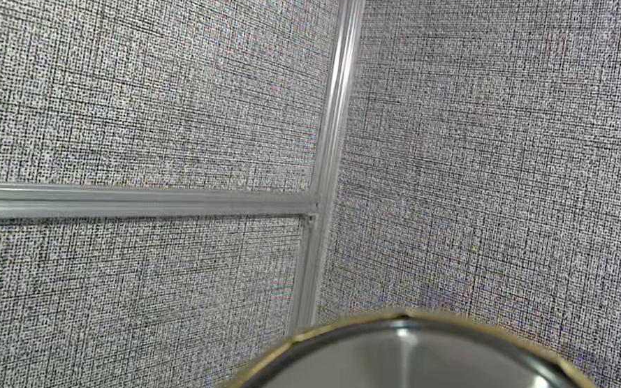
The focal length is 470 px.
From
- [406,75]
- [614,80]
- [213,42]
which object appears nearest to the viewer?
[614,80]

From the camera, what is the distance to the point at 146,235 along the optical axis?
2.309 feet

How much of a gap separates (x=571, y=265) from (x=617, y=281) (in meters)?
0.060

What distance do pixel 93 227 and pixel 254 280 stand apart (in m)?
0.291

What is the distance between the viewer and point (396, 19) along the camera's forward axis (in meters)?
0.815

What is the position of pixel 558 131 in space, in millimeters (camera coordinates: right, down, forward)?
(364, -85, 626)

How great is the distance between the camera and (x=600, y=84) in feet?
1.924

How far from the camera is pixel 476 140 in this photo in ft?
2.326

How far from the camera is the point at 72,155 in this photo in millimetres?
615

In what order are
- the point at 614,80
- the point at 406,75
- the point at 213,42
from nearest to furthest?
the point at 614,80
the point at 213,42
the point at 406,75

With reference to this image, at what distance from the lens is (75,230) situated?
63.7 cm

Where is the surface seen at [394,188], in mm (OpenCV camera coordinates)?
(153, -10, 812)

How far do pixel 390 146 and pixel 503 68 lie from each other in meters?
0.235

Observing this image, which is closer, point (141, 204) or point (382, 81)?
point (141, 204)

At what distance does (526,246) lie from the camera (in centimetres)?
65.8

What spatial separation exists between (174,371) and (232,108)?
0.384 meters

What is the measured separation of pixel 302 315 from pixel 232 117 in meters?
0.381

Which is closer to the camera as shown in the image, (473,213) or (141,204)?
(141,204)

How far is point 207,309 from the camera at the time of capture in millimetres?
805

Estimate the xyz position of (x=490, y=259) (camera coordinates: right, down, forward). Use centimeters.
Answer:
(28.2, 9.4, 69.5)

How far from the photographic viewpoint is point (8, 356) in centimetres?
62.1

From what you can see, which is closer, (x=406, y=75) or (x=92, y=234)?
(x=92, y=234)

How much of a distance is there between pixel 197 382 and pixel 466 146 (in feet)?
1.826
